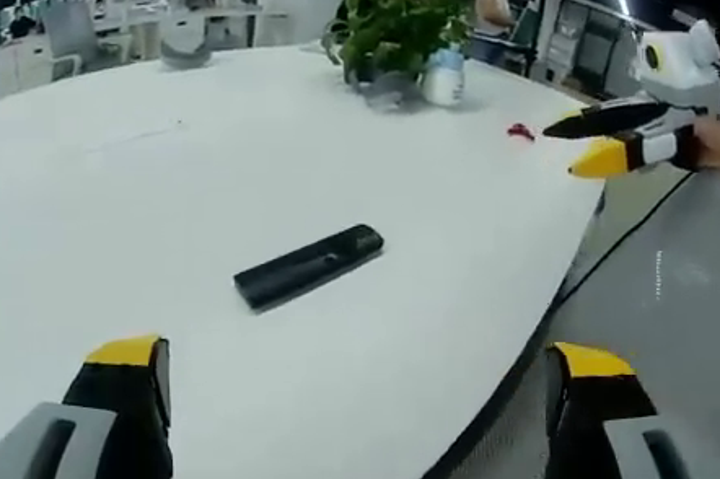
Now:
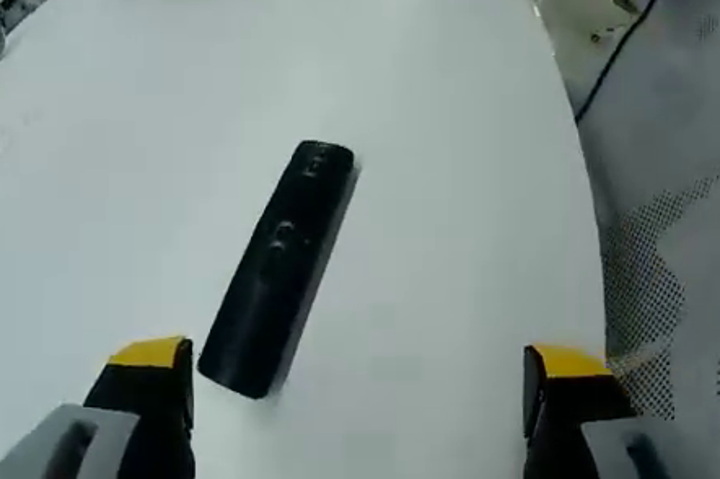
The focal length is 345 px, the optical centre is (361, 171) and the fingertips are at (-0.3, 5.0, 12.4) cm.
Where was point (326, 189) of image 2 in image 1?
[356, 251]
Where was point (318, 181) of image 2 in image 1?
[358, 245]
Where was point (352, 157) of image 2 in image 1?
[382, 244]
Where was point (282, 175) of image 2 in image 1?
[343, 231]
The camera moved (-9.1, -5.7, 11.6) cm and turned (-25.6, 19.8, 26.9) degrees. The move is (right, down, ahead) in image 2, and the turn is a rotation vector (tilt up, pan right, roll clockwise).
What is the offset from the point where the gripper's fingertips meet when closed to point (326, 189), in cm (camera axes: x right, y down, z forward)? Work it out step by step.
Same point in image 1: (356, 251)
Lens distortion: small
Corrected for the turn = (356, 251) rotated by (25.6, -19.8, -26.9) degrees = (236, 121)
Parallax in x = 236 − 326 = -90 px
Pixels from centre = 236 − 361 = -125 px
Depth = (focal length × move right − pixels from centre × move ahead) ÷ parallax = (345 × (-9.1) − (-125) × 11.6) ÷ (-90) = (-3139.5 − (-1450)) ÷ (-90) = -1689.5 ÷ (-90) = 18.8 cm
Right of the camera = (x − centre x) × depth ÷ focal length = (326 − 361) × 18.8 ÷ 345 = -1.9 cm
Down from the camera = (y − centre y) × depth ÷ focal length = (189 − 171) × 18.8 ÷ 345 = 1.0 cm
From the fingertips = (right, down, depth) − fingertips = (-1.9, 1.0, 18.8) − (-0.3, 5.0, 12.4) = (-1.6, -4.0, 6.4) cm
Is that point where the fingertips would close? no
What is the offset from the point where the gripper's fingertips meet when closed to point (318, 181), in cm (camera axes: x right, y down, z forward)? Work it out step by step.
Same point in image 1: (358, 245)
Lens distortion: small
Corrected for the turn = (358, 245) rotated by (25.6, -19.8, -26.9) degrees = (235, 115)
Parallax in x = 235 − 318 = -83 px
Pixels from centre = 235 − 361 = -126 px
Depth = (focal length × move right − pixels from centre × move ahead) ÷ parallax = (345 × (-9.1) − (-126) × 11.6) ÷ (-83) = (-3139.5 − (-1461.6)) ÷ (-83) = -1677.9 ÷ (-83) = 20.2 cm
Right of the camera = (x − centre x) × depth ÷ focal length = (318 − 361) × 20.2 ÷ 345 = -2.5 cm
Down from the camera = (y − centre y) × depth ÷ focal length = (181 − 171) × 20.2 ÷ 345 = 0.6 cm
From the fingertips = (right, down, depth) − fingertips = (-2.5, 0.6, 20.2) − (-0.3, 5.0, 12.4) = (-2.2, -4.4, 7.8) cm
Is that point where the fingertips would close? no
